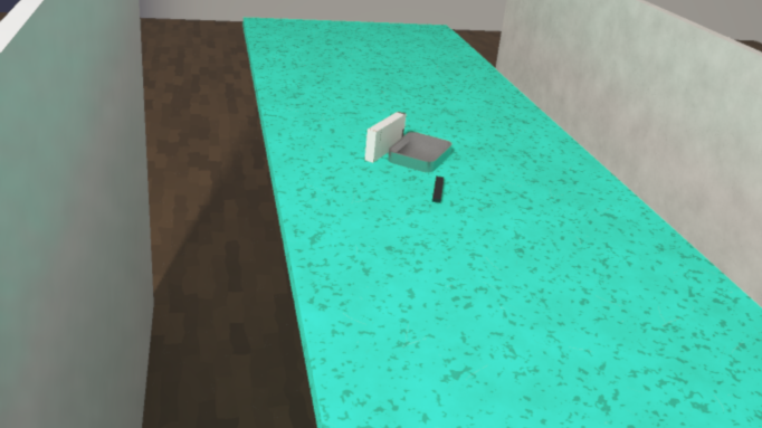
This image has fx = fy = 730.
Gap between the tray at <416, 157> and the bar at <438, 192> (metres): 0.024 metres
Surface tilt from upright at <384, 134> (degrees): 1 degree
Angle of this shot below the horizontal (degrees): 29 degrees
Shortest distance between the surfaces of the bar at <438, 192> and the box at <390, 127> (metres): 0.109 metres
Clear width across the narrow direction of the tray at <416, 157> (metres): 0.075 metres
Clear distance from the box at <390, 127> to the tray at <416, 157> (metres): 0.007 metres
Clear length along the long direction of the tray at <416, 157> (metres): 0.098 metres
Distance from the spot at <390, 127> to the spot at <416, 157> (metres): 0.065 metres
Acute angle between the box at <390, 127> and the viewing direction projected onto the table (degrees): 26 degrees
